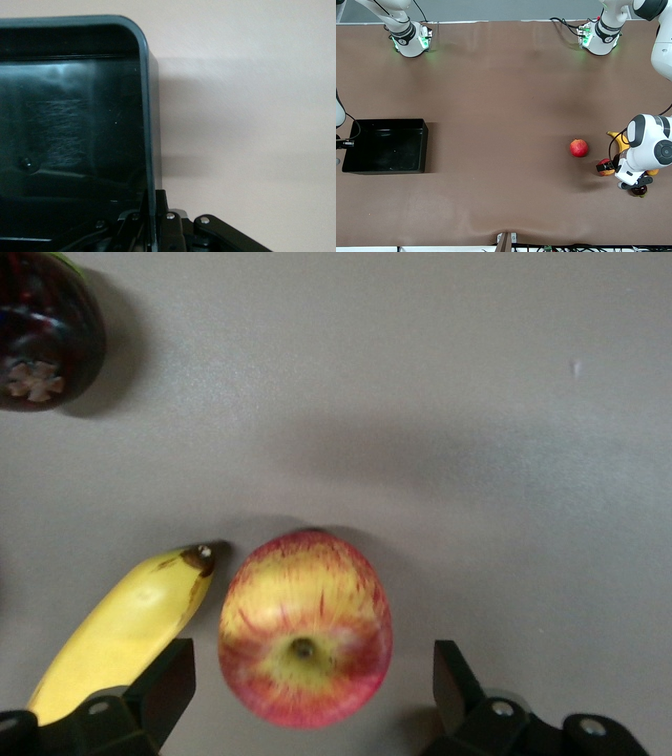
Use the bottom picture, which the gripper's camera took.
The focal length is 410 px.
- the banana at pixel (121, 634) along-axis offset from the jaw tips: 9 mm
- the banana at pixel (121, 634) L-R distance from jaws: left by 83 mm
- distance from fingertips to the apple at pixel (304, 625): 32 mm
